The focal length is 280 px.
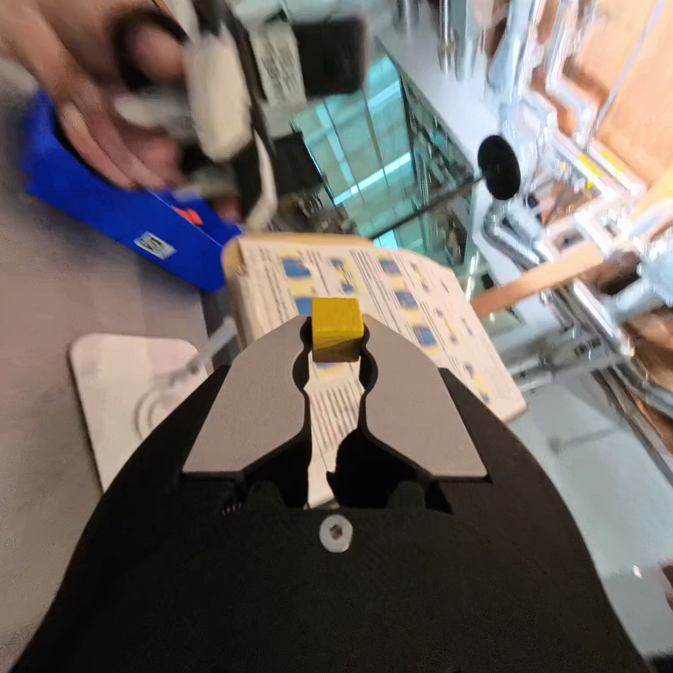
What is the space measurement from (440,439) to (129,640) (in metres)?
0.065

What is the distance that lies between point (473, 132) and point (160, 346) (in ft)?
12.816

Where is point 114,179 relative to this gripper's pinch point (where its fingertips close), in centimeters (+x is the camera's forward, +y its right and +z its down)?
(4.2, -14.6, -9.5)

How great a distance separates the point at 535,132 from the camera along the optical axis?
269.3cm

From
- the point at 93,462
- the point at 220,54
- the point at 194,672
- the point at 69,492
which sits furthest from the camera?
the point at 93,462

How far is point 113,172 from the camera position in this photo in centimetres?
18.2

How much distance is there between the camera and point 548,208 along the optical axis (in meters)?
3.354

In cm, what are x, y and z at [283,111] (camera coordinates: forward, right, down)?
(448.9, -85.0, -357.5)

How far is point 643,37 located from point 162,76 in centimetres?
296.1

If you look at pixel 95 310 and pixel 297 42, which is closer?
pixel 297 42

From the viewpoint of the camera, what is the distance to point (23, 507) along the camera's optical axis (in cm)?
20.3

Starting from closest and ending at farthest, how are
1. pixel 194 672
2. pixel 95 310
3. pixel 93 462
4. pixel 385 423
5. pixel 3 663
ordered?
1. pixel 194 672
2. pixel 385 423
3. pixel 3 663
4. pixel 93 462
5. pixel 95 310

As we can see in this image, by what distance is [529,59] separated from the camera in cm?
234.1

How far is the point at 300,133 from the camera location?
1.372 meters

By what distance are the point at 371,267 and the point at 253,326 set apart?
200 mm

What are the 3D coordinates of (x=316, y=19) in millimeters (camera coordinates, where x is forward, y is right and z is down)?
(179, -13, -201)

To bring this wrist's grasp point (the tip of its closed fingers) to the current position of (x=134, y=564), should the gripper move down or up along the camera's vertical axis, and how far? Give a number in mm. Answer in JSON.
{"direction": "down", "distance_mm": 47}

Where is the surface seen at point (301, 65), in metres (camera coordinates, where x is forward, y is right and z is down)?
(0.196, -0.024, -0.188)

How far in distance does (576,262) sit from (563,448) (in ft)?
8.355

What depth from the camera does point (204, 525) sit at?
0.050 metres

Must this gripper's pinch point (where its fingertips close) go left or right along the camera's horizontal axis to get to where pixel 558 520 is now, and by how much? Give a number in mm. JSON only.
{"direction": "right", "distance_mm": 44}

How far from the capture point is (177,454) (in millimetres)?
66

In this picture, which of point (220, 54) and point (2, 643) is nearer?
point (220, 54)

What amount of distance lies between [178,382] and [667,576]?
23.711ft

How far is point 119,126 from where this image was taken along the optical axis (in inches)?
6.37

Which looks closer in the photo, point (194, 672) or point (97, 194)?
point (194, 672)

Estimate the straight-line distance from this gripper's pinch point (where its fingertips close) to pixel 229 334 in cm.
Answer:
22.9
